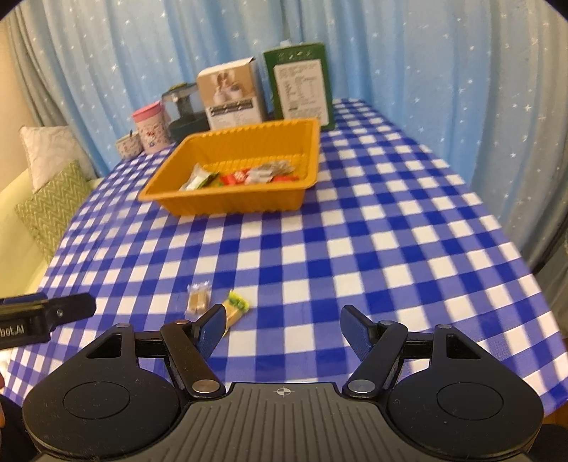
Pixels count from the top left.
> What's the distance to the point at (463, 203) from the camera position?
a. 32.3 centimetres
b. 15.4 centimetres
a
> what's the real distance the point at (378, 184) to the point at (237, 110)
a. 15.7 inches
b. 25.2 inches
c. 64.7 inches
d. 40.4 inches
a
